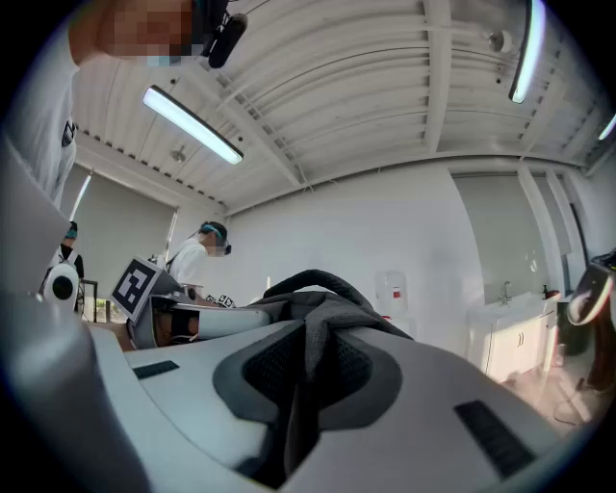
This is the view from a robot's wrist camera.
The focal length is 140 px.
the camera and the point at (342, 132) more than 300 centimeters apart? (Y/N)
N
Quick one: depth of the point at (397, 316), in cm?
115.1
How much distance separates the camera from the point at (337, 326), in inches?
3.7
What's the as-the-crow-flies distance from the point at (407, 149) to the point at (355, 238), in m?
1.437
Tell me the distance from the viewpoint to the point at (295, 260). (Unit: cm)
205.0
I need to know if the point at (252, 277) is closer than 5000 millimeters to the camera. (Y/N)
Y
